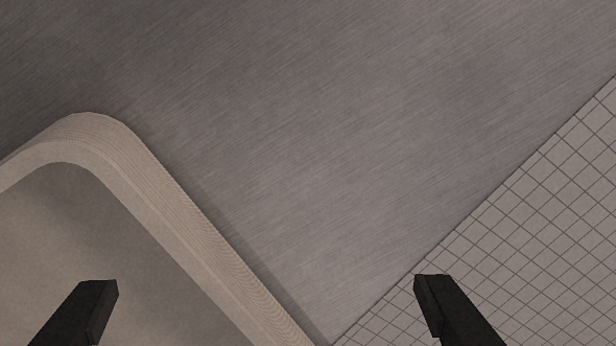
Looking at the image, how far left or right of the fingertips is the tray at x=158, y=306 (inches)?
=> The left/right displacement of the tray at x=158, y=306 relative to the tool tip is 2.3 in to the left.
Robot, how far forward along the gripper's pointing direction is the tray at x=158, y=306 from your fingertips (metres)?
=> The axial distance from the jaws to the tray at x=158, y=306 is 0.085 m.
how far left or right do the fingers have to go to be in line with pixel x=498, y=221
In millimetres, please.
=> The lateral offset of pixel x=498, y=221 from the gripper fingertips is 112 mm to the right.
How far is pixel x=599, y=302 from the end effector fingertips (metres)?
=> The Euclidean distance from the gripper fingertips to pixel x=599, y=302 is 0.221 m.
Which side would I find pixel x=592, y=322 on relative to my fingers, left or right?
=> To bring the tool in line with pixel x=592, y=322, nudge it right.
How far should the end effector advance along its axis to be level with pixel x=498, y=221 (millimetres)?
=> To be level with pixel x=498, y=221, the gripper must still advance 90 mm.
